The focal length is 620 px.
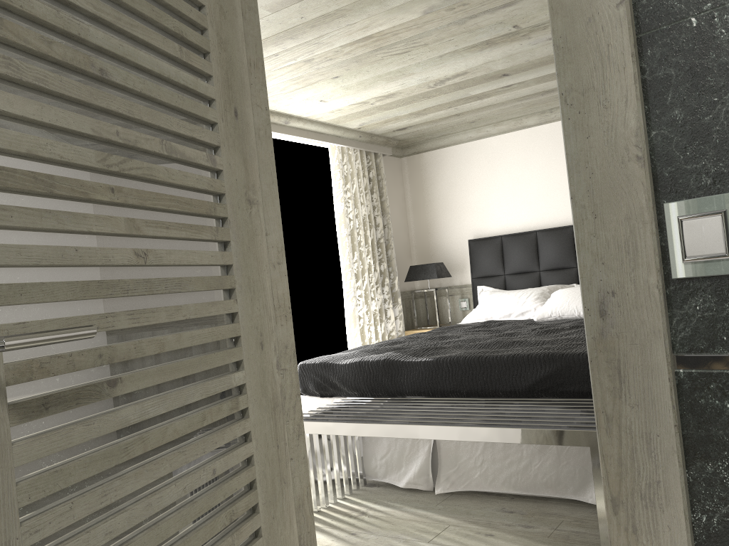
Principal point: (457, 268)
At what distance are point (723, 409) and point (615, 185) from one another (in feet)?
1.36

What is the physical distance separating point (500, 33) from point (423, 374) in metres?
2.24

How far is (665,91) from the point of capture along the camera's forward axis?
104cm

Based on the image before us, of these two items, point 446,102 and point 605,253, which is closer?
point 605,253

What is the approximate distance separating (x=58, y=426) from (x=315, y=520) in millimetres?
2545

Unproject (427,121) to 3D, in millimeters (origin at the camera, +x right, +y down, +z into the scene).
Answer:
(-296, -1441, 6114)

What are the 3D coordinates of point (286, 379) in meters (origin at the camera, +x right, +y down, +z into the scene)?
(-0.54, 0.35, 1.96)

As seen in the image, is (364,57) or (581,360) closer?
(581,360)

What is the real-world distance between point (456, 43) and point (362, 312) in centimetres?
299

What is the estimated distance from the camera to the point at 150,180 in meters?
1.43

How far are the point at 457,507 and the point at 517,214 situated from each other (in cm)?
373

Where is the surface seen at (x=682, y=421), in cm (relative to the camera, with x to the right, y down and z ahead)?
(38, 26, 106)

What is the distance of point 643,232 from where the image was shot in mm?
1064

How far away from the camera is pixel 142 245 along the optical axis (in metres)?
1.39

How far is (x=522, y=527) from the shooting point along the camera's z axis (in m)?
3.03

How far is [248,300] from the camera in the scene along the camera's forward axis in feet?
5.82

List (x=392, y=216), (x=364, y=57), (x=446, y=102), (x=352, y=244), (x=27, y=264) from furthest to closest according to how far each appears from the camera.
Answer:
(x=392, y=216)
(x=352, y=244)
(x=446, y=102)
(x=364, y=57)
(x=27, y=264)

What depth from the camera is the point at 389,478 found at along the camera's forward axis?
3.82 metres

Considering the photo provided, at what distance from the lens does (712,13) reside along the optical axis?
99 centimetres

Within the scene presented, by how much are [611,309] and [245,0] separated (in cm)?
158

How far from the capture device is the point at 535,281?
6.32m

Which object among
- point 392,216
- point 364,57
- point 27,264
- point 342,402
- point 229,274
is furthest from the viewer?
point 392,216

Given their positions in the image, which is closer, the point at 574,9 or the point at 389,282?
the point at 574,9
